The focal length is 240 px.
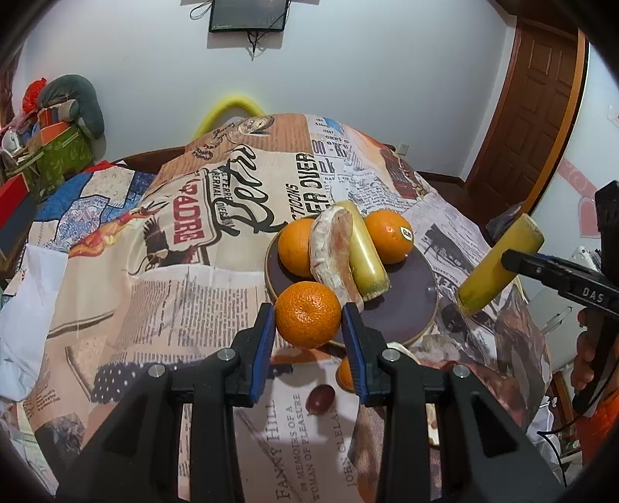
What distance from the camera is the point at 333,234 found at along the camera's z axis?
206mm

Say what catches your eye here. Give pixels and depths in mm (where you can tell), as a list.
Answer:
- mandarin (308,314): 110 mm
- newspaper-print cloth (174,279): 205 mm
- dark round plate (410,313): 226 mm
- dark grape (320,394): 153 mm
- pomelo segment (332,252): 204 mm
- orange sleeve (602,422)

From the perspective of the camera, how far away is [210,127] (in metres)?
1.18

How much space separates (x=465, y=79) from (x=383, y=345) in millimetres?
2194

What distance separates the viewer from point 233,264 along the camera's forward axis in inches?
9.40

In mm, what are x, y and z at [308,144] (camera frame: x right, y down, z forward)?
(-3, -246, 519)

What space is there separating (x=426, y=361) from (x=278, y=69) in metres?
1.46

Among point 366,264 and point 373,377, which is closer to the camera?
point 373,377

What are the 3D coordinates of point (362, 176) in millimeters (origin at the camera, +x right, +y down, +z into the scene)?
(110, -152, 473)

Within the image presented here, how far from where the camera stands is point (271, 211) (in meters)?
0.34

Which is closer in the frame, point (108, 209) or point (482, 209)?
point (108, 209)

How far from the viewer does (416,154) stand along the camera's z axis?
175.2cm

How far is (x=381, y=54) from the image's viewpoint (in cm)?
107.7

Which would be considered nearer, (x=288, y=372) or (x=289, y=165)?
(x=288, y=372)

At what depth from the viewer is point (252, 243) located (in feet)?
0.88

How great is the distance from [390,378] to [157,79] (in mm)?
1552

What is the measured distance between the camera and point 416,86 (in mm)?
1281

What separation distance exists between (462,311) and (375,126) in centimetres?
162.6
